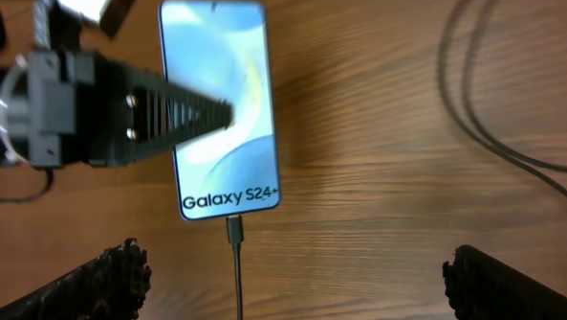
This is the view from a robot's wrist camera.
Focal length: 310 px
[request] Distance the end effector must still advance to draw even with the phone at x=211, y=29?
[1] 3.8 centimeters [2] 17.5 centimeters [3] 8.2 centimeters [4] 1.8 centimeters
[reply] [2]
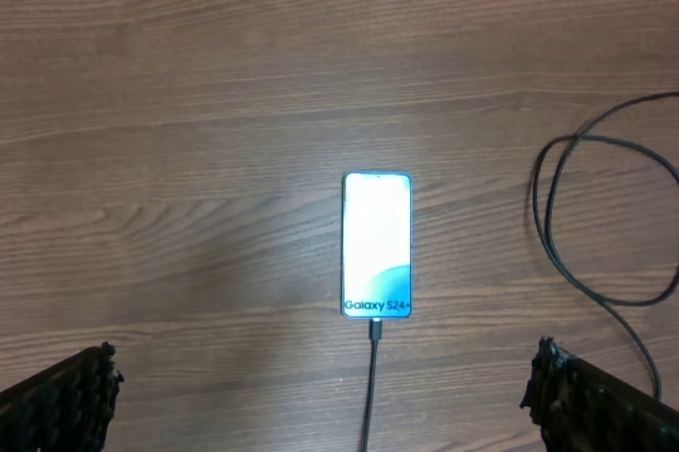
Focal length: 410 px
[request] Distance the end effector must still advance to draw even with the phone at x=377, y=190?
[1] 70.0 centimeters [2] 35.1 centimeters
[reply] [2]
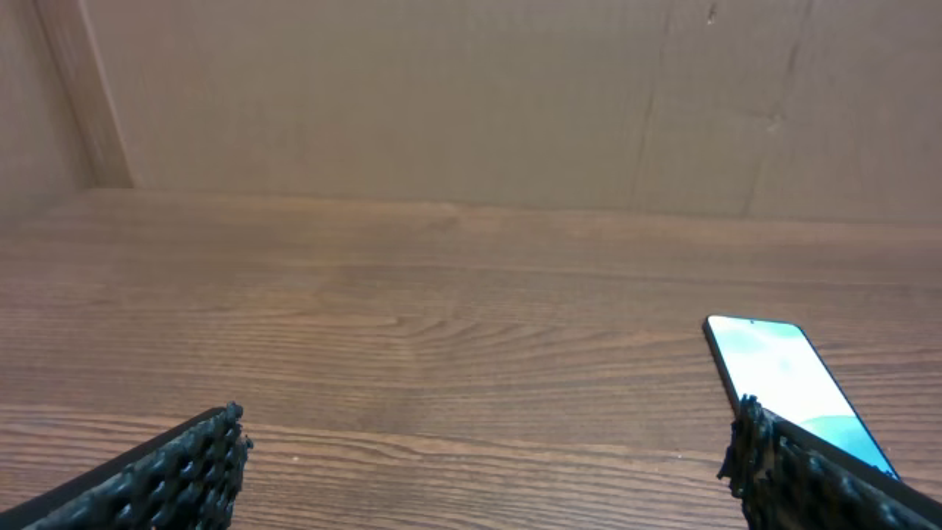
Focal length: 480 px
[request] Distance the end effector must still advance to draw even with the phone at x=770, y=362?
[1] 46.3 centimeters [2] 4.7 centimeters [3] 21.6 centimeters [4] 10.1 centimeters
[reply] [3]
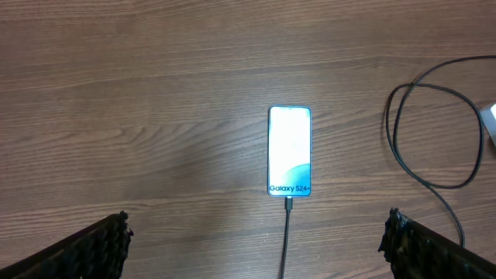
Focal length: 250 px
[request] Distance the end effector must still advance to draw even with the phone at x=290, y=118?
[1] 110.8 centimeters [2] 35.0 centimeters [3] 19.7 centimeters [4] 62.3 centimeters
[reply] [2]
